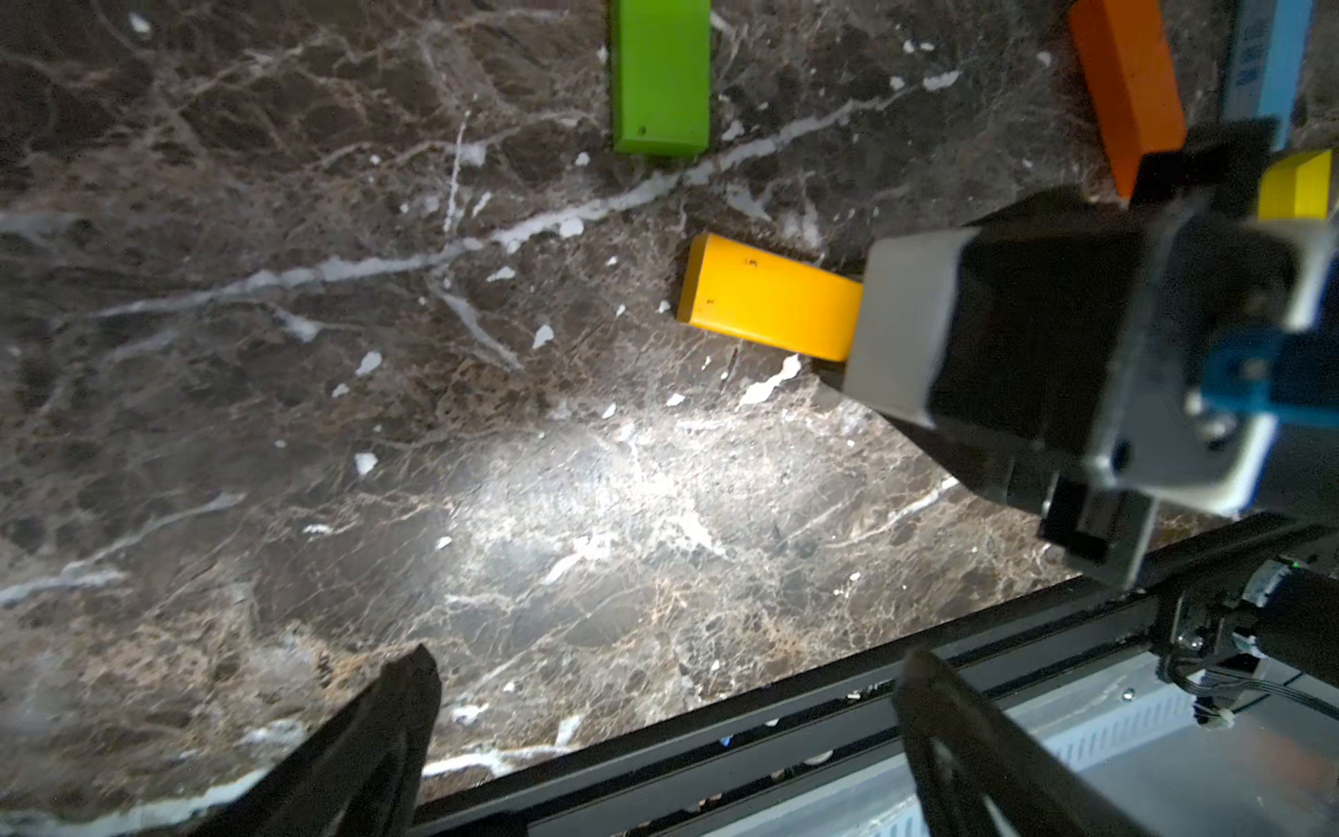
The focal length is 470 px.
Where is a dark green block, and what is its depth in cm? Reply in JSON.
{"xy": [662, 30], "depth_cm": 14.4}
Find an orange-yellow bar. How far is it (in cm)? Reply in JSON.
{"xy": [760, 298], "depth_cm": 16.5}
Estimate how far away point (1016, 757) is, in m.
0.065
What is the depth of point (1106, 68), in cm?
20.4
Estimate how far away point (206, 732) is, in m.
0.154
